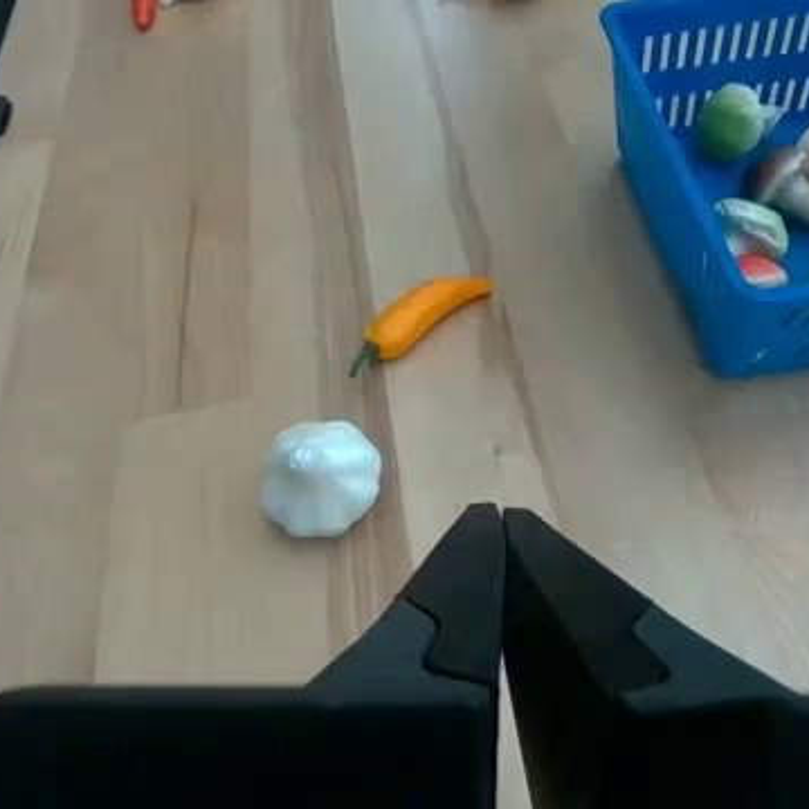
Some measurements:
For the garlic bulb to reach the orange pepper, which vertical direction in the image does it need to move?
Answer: up
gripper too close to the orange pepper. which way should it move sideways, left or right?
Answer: right
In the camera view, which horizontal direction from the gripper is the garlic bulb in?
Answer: left
